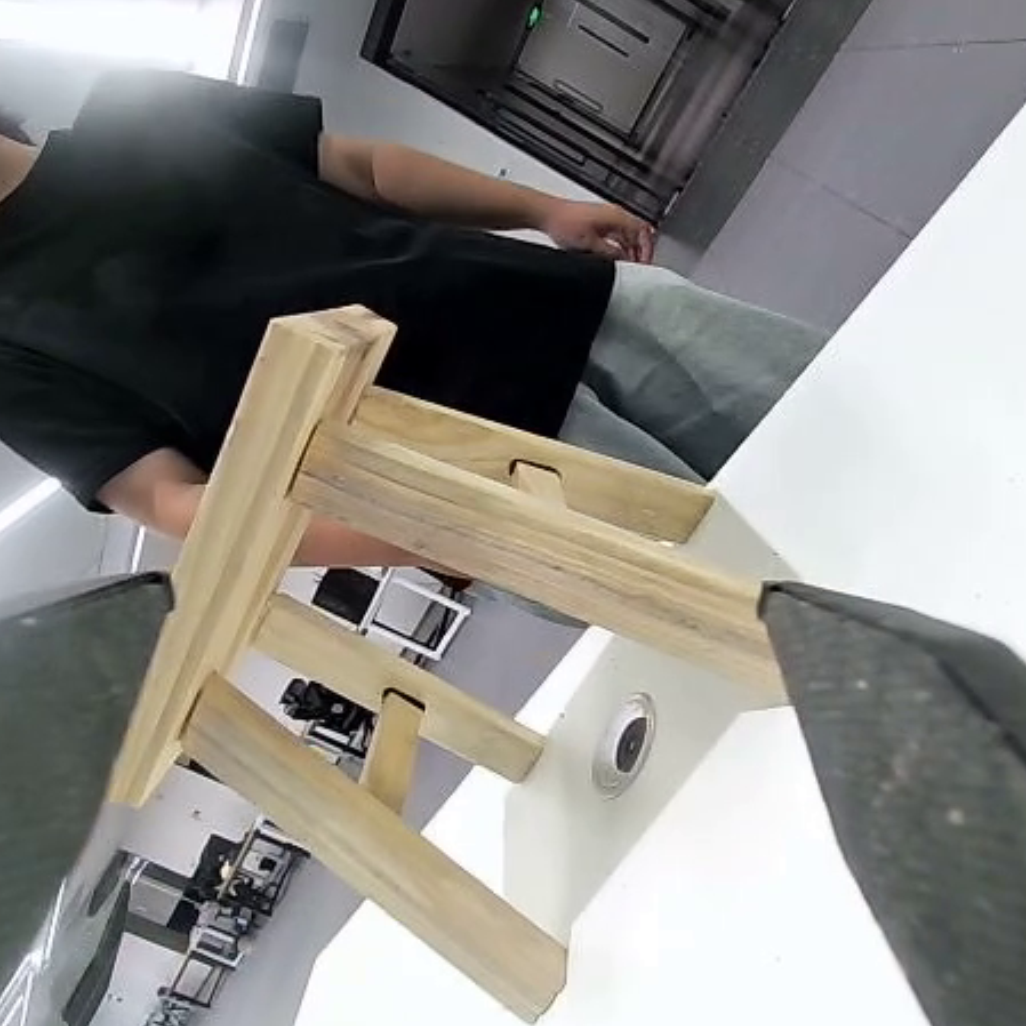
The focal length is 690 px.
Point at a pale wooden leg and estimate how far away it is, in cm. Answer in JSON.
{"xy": [346, 828], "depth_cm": 32.4}
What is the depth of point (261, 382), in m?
0.239
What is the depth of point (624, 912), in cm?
29.9
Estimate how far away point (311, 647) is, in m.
0.420
